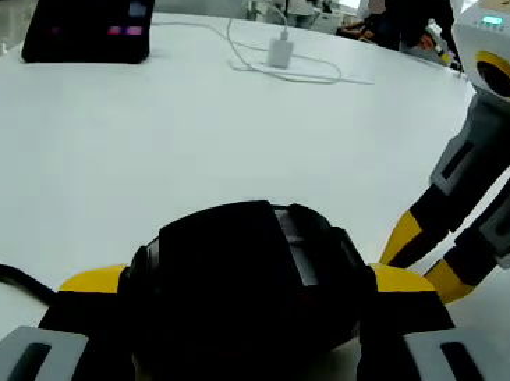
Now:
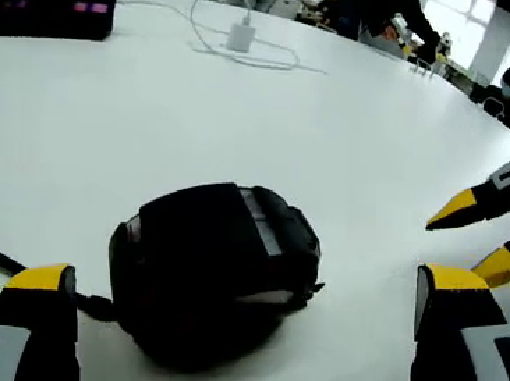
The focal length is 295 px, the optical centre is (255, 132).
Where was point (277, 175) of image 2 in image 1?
[323, 192]
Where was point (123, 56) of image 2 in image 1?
[160, 77]
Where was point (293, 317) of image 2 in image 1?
[342, 350]
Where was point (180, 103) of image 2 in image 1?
[220, 122]
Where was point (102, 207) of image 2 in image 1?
[135, 230]
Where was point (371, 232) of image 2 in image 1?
hidden
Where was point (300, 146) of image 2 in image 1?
[346, 160]
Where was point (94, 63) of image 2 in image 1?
[130, 85]
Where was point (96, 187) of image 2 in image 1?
[130, 208]
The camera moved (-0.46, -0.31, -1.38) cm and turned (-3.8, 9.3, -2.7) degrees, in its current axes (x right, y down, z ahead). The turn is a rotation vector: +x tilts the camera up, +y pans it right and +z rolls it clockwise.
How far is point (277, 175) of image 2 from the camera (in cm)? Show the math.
Same point in image 1: (323, 192)
Lens distortion: small
Corrected for the turn = (323, 192) rotated by (3.8, -9.3, 2.7) degrees = (271, 173)
Shift in x = 271 − 277 = -6 px, too small to triangulate
Depth by eye ≈ 26.9 cm
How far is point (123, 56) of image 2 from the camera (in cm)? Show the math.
Same point in image 1: (160, 77)
Lens distortion: too large to triangulate
Depth by eye ≈ 38.9 cm
